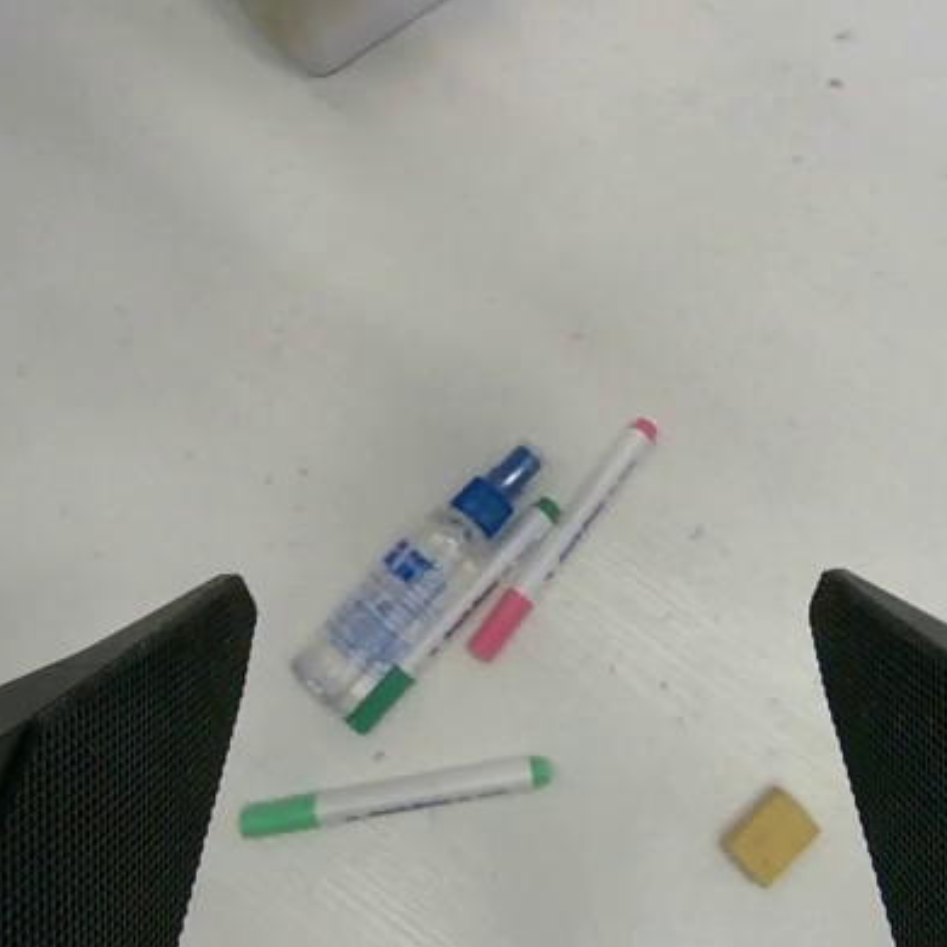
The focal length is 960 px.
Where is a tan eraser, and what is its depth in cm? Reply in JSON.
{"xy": [771, 831], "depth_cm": 37.0}
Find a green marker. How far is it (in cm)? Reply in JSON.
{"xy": [395, 793], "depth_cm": 37.2}
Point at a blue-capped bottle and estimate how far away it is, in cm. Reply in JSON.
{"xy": [415, 587], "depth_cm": 37.9}
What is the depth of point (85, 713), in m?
0.095
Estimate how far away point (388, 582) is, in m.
0.379
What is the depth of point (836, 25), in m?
0.466
